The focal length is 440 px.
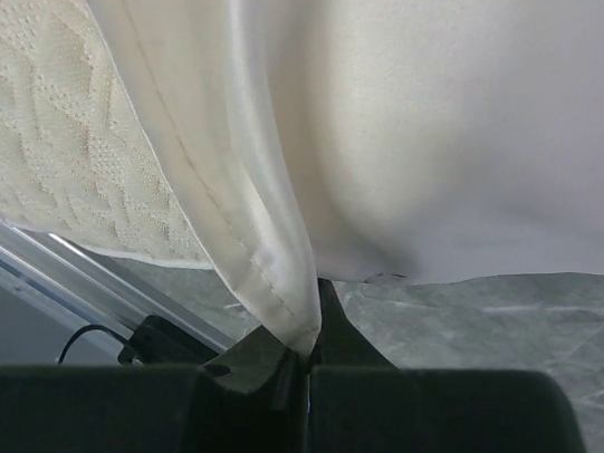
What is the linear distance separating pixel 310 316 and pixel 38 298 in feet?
0.97

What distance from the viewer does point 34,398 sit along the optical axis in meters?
0.03

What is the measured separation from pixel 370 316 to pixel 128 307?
0.17 m

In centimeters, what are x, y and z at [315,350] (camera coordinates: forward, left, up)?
(8.6, -0.3, -2.5)

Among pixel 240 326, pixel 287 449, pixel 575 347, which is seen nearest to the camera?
pixel 287 449

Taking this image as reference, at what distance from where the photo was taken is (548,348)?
0.21m

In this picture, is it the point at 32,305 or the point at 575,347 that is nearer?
the point at 575,347

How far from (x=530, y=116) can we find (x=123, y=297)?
0.26 metres

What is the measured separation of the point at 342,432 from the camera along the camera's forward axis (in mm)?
30

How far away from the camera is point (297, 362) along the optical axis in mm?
83

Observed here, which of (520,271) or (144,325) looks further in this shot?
(144,325)

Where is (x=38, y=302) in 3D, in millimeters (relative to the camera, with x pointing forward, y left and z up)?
(332, 193, -56)

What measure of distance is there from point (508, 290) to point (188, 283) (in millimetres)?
180

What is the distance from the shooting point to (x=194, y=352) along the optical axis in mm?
300

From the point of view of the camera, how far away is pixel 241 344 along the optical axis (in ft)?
0.30

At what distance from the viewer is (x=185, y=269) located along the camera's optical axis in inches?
10.29

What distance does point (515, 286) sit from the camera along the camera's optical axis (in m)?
0.20

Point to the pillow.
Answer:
[42,125]

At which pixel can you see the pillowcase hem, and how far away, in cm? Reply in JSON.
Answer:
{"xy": [283, 292], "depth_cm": 11.2}
